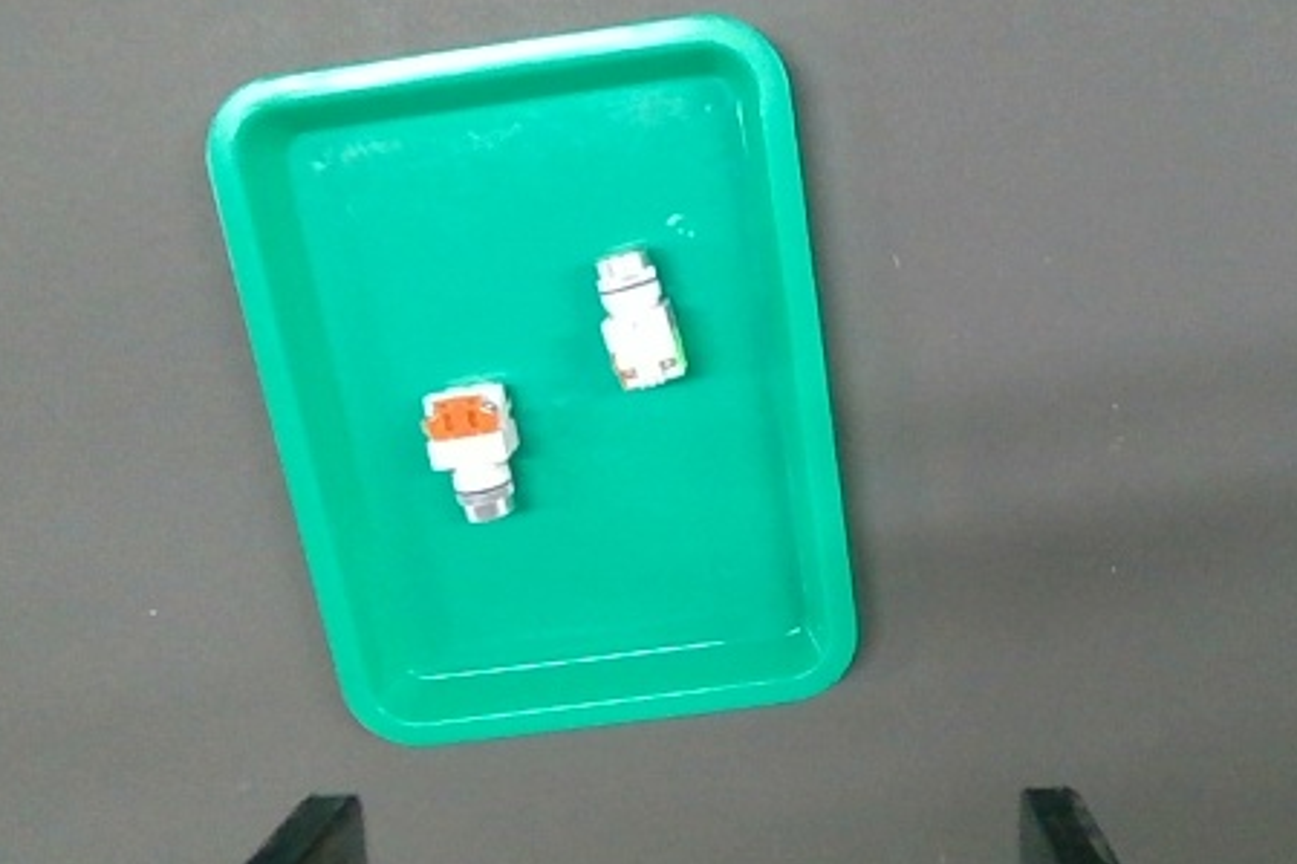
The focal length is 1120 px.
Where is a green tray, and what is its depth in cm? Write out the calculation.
Pixel: (423, 206)
Edge pixels: (487, 46), (584, 724)
Apparent span = √((584 − 487)² + (724 − 46)²) = 685 px
True span ≈ 33.1 cm
Distance = focal length × true span / apparent span = 1120 × 33.1 / 685 = 54.1 cm
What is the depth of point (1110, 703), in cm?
60.2
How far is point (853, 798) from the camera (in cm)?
61.7
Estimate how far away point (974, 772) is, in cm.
61.3
